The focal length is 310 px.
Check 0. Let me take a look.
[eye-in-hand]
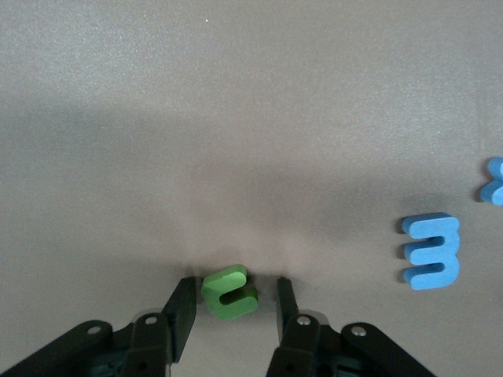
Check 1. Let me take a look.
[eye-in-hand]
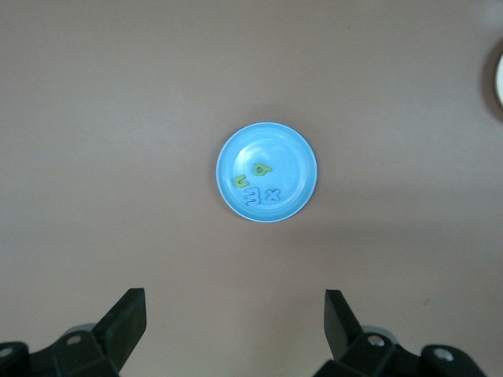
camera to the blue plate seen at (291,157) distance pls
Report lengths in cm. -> Somewhere near 62 cm.
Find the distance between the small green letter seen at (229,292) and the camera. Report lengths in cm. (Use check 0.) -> The depth is 16 cm.
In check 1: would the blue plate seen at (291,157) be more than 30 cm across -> Nope.
